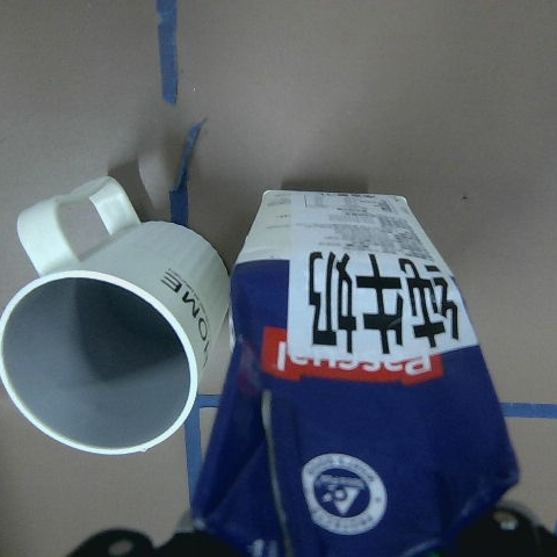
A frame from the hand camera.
Input: For the cup, is its width over 0.056m? (Y/N)
Output: Y
Input: What length does the cup have? Answer in m.
Output: 0.114m
